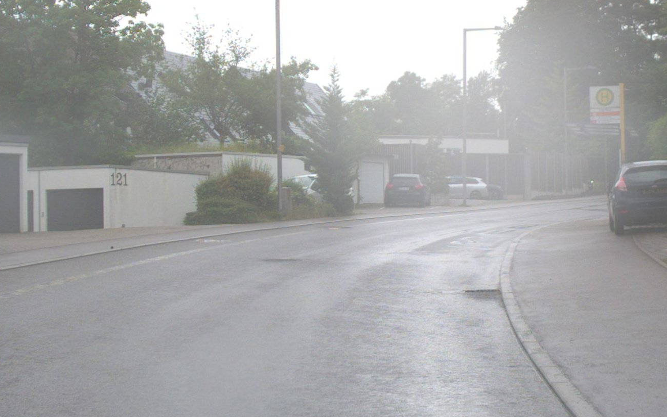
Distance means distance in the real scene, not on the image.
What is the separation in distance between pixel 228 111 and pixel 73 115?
10377 millimetres

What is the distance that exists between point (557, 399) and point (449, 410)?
100 centimetres

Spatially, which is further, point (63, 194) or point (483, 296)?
point (63, 194)

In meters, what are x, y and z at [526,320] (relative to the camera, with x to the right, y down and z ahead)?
(2.05, 1.18, 18.72)

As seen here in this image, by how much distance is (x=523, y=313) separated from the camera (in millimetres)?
19582

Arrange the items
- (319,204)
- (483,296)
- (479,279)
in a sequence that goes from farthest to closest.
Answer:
1. (319,204)
2. (479,279)
3. (483,296)

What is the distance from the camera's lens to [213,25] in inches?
2910

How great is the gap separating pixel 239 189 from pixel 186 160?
935cm

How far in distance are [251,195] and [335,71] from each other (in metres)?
22.7

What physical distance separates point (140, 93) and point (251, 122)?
28.5 feet

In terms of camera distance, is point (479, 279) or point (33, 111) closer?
point (479, 279)

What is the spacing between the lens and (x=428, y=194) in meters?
76.5

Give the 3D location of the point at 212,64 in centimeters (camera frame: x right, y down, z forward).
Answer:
(-510, -605, 7395)

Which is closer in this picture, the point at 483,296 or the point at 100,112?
the point at 483,296

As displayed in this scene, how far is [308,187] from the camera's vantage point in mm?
58632

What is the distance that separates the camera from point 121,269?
28016mm

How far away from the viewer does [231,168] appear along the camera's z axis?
206ft

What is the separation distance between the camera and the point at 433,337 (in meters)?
17.3

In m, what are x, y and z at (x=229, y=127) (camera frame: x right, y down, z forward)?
(-4.45, -3.44, 75.10)

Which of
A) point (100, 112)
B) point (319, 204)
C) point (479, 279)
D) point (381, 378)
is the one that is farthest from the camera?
point (100, 112)

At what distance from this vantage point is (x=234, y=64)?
7367cm

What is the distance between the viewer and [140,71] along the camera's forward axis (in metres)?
69.3

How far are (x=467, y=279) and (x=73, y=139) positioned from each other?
143ft
